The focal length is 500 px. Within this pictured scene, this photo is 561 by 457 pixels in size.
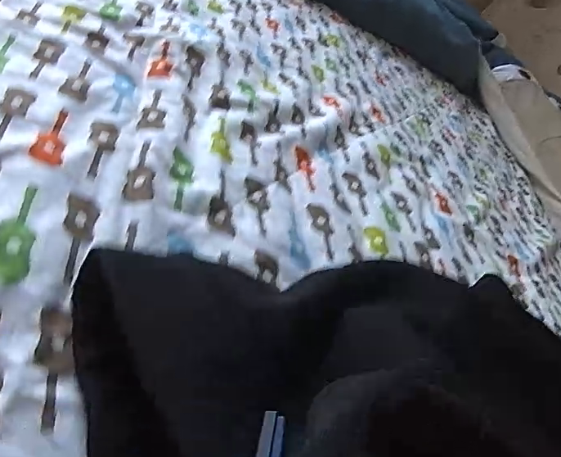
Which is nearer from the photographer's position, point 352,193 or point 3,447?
point 3,447

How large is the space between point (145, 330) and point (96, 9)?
0.284 m

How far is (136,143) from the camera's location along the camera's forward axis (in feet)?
0.851

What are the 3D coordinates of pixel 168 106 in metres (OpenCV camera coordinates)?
(-0.069, -0.076, 0.299)

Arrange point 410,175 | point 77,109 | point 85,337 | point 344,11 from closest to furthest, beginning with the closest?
point 85,337
point 77,109
point 410,175
point 344,11

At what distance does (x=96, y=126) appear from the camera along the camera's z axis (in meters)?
0.250

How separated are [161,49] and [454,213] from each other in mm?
310

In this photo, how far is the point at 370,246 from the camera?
34.0cm

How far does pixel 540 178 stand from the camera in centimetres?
75.6

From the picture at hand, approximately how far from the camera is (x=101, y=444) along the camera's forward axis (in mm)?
135

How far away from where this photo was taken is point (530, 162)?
78.1 cm

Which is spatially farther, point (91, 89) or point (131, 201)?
point (91, 89)

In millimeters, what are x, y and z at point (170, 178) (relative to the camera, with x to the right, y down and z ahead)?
(-57, -27, 258)

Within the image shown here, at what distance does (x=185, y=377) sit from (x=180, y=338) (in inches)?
0.50

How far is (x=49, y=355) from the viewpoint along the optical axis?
158 mm

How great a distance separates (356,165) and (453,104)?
48.2 centimetres

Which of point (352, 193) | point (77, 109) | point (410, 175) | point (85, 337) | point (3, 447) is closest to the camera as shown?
point (3, 447)

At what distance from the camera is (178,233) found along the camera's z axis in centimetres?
23.5

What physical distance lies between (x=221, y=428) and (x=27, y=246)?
10.4 cm

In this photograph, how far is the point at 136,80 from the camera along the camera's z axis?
11.75 inches

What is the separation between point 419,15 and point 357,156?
0.524 metres

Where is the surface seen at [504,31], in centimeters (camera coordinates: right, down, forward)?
(69.8, -65.4, 141.5)
